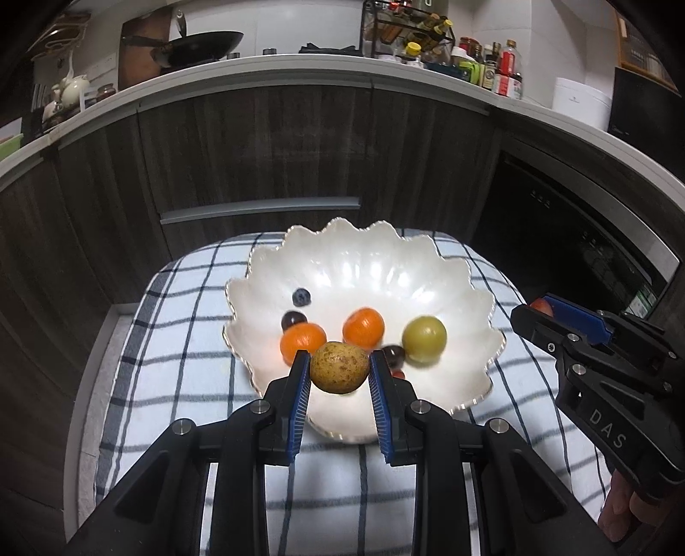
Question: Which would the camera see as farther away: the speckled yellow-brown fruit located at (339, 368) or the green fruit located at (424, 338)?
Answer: The green fruit.

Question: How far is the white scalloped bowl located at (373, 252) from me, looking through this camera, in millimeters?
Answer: 358 mm.

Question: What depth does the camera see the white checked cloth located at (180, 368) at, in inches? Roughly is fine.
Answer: 10 in.

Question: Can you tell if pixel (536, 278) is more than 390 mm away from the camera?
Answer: Yes.

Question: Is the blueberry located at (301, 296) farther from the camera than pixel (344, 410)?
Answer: Yes.

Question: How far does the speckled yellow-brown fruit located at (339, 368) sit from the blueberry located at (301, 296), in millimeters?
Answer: 211 mm.

